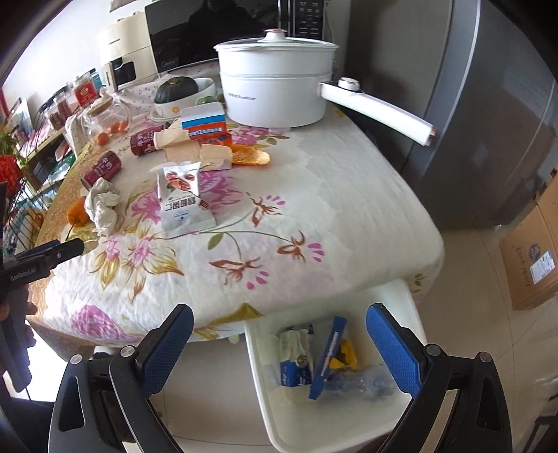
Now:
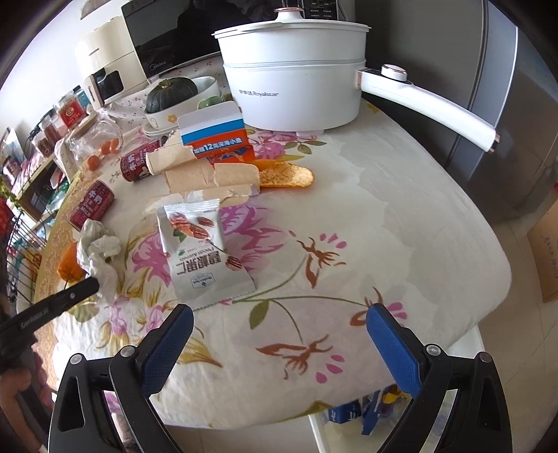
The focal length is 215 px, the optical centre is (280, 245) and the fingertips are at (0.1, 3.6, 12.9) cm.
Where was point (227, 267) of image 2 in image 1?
[199, 207]
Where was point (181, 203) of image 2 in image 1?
[175, 166]
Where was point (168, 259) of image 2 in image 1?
[160, 202]
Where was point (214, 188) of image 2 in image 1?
[199, 160]
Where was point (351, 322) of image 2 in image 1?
[278, 251]
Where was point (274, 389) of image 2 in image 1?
[216, 291]
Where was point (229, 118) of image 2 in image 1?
[215, 113]
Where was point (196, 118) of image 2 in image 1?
[193, 112]
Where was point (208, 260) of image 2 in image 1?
[187, 202]
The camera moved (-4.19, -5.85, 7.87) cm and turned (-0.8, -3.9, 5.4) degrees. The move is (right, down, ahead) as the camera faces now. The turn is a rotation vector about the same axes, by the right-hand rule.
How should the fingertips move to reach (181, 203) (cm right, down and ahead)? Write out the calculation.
Match in image 1: (175, 166)
Lens distortion: too large to triangulate
Estimated depth ≈ 19.1 cm
Right of the camera ≈ -9.7 cm
Down from the camera ≈ -4.1 cm
From the fingertips = (right, down, depth) - fingertips = (-9.7, -4.1, 19.1) - (0.1, 3.6, 12.9) = (-9.8, -7.7, 6.2) cm
Is that point where the fingertips would close? no
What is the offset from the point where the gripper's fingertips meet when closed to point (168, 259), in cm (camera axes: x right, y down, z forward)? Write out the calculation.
Match in image 1: (160, 202)
Lens distortion: too large to triangulate
Estimated depth ≈ 17.8 cm
Right of the camera ≈ -10.2 cm
Down from the camera ≈ 1.3 cm
From the fingertips = (right, down, depth) - fingertips = (-10.2, 1.3, 17.8) - (0.1, 3.6, 12.9) = (-10.3, -2.3, 4.9) cm
Is that point where the fingertips would close? no
